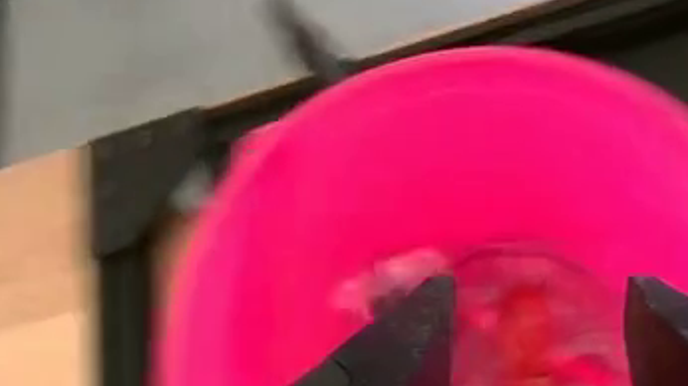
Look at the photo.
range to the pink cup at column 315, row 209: 0.186m
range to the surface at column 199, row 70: 1.419m
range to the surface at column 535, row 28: 0.280m
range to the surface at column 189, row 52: 1.442m
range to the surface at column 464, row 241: 0.192m
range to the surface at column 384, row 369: 0.072m
